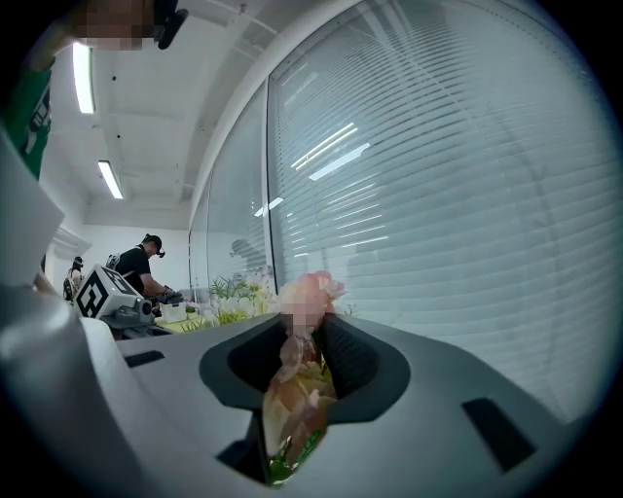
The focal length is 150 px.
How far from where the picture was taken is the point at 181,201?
3.001 metres

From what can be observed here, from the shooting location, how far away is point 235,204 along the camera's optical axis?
0.724 meters

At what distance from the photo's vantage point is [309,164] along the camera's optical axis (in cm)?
38.1

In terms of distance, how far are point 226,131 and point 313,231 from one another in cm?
151.1

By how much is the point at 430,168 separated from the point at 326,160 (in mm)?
236

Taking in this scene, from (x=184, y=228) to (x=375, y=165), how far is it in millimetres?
4432

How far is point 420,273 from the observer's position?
203 millimetres

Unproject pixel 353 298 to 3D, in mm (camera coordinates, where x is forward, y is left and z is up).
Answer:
(284, -89, -109)

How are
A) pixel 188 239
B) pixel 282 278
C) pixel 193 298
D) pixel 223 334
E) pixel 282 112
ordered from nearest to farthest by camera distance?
pixel 223 334
pixel 282 278
pixel 282 112
pixel 193 298
pixel 188 239

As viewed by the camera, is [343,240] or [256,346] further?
[343,240]

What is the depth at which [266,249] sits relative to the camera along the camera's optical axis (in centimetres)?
44.9

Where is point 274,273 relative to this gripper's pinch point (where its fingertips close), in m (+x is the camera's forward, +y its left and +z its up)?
(0.321, 0.098, -0.033)

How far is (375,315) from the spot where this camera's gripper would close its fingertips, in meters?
0.210

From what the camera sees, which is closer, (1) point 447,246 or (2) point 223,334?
(2) point 223,334

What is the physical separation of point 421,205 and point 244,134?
1007mm

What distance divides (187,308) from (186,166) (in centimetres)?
251.5

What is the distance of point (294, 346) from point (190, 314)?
1.994 m

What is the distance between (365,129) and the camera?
0.266m

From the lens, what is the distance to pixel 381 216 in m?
0.251

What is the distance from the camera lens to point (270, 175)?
1.597ft

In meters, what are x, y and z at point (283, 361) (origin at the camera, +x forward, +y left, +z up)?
(0.090, 0.019, -0.085)

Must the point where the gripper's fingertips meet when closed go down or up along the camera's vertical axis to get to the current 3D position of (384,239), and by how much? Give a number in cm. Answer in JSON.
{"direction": "up", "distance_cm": 6.3}

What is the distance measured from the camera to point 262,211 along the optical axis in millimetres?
475

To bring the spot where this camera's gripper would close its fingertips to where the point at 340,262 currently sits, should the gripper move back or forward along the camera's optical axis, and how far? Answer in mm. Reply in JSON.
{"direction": "forward", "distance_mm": 203}

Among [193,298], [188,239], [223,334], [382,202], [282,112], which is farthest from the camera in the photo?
[188,239]

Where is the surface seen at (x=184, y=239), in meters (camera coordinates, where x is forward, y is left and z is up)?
(3.051, 3.184, 0.135)
